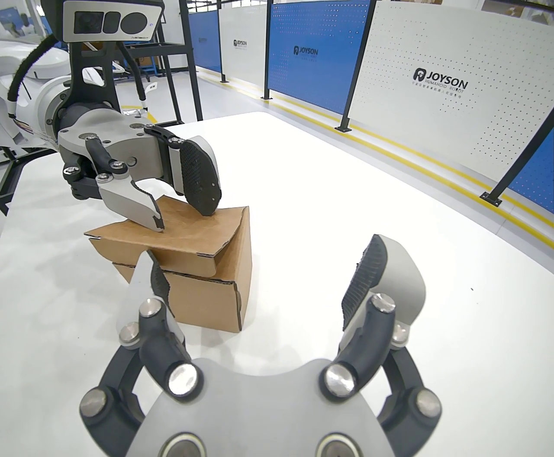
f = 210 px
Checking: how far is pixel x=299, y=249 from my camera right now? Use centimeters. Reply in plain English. The z-distance from the camera to pixel x=299, y=249 is 25.3 centimeters.
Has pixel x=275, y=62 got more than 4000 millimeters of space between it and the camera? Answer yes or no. no
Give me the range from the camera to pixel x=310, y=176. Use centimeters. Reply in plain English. Pixel x=310, y=176 lies at roughly 37.1 centimeters from the camera.
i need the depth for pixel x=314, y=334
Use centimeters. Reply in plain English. The z-distance from the camera to pixel x=314, y=334 is 18.5 centimeters.
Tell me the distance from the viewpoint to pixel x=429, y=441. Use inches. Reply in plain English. The camera sees pixel x=429, y=441 at a depth of 5.2 inches.
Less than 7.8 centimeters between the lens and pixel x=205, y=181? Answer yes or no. no
